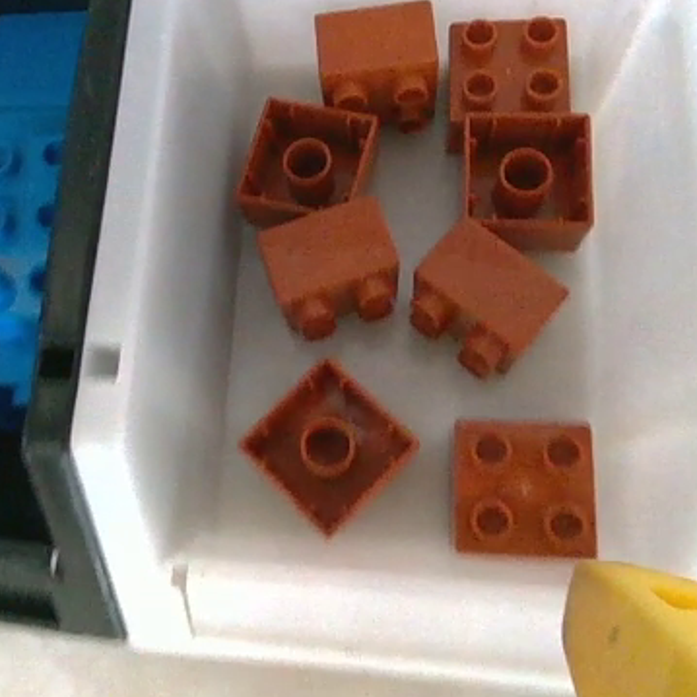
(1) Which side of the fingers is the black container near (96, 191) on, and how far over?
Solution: left 1.3 in
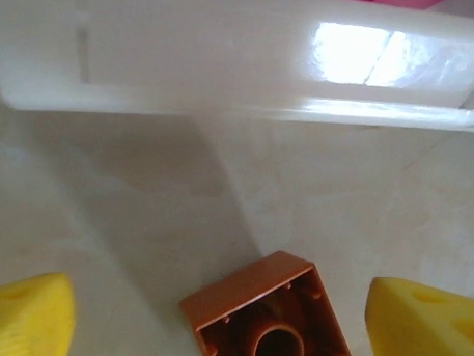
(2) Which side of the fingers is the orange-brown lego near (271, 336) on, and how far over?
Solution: right 0.5 in
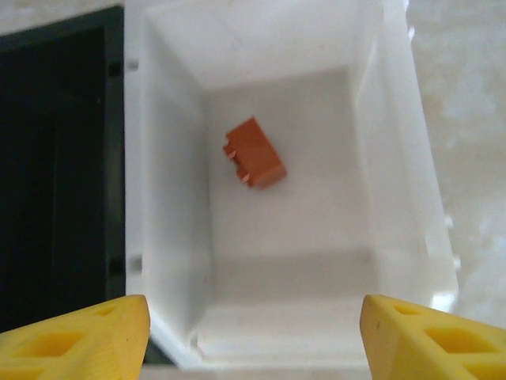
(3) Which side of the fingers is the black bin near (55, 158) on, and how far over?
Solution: left 5.8 in
